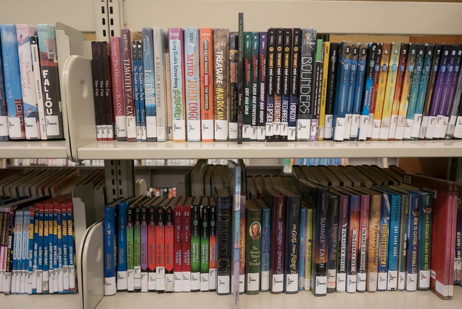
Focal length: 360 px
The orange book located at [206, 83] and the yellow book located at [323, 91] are 9.0 inches apart.
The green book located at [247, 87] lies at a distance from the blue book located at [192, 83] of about 4.1 inches.
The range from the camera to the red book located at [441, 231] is 28.6 inches.
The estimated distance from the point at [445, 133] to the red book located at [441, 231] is 7.8 inches.
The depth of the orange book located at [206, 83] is 27.3 inches.
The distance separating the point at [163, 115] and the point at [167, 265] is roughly 11.8 inches.
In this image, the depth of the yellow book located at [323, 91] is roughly 28.0 inches.
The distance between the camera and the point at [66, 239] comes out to 28.8 inches.
